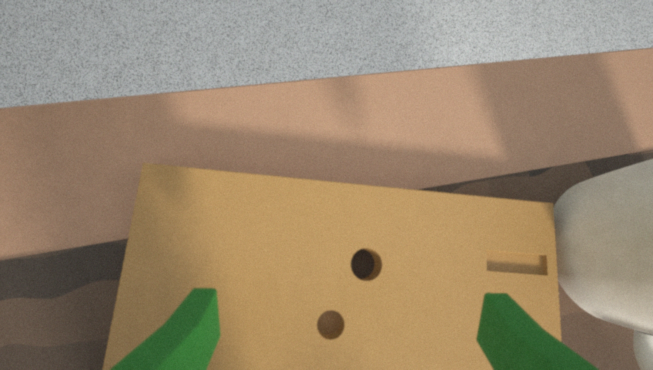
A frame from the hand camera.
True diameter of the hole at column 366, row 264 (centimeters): 1.6 cm
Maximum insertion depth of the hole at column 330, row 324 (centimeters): 1.0 cm
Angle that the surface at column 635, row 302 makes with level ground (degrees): 89°
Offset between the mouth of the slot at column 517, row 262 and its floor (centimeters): 0.3 cm
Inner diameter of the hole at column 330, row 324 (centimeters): 1.3 cm
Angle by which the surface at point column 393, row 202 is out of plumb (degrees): 90°
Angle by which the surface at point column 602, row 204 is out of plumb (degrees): 2°
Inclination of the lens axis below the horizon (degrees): 77°
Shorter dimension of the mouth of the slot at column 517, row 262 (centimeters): 1.1 cm
